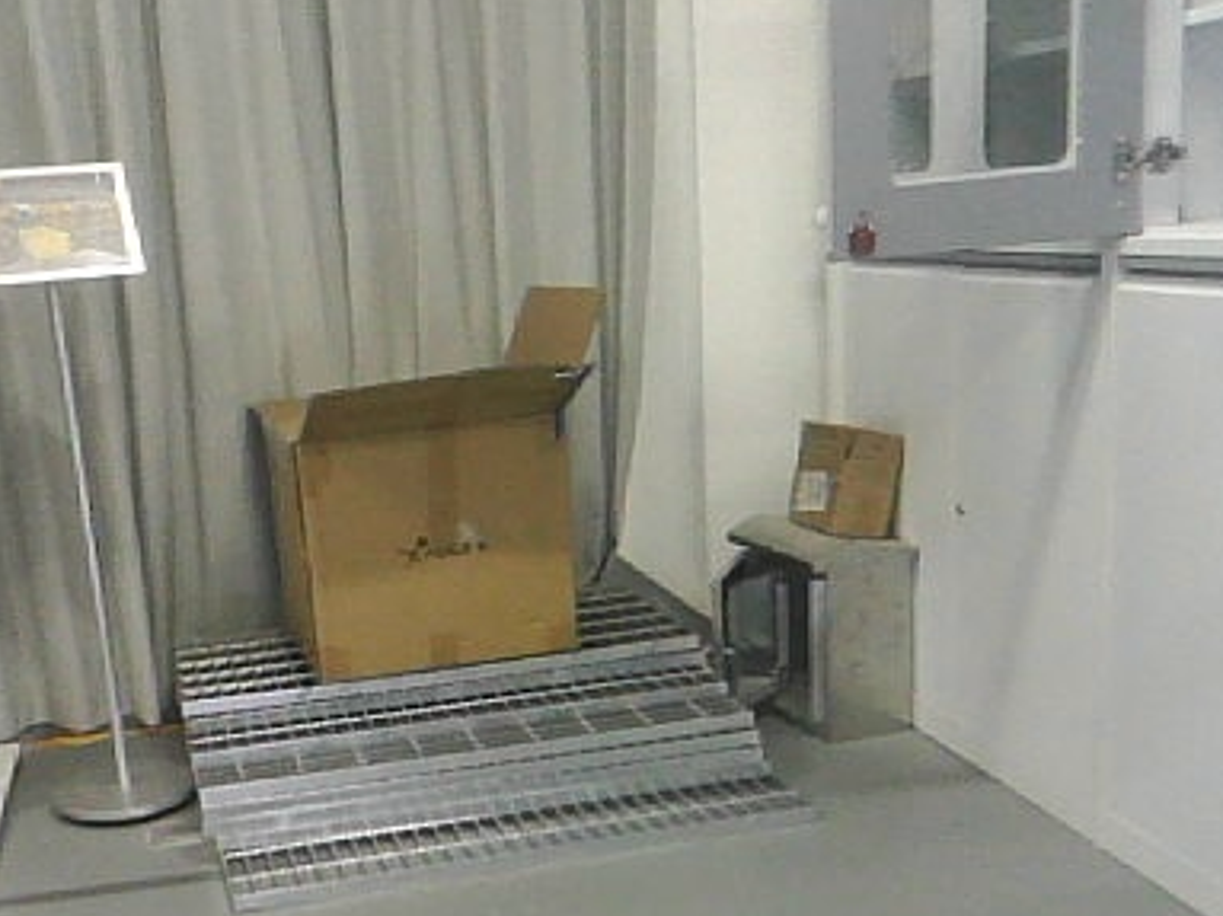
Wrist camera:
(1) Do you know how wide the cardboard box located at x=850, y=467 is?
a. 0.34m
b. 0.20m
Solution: b
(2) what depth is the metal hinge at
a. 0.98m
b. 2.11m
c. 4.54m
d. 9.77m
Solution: b
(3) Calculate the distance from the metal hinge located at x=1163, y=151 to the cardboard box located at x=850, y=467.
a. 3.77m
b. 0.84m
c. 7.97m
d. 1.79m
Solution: b
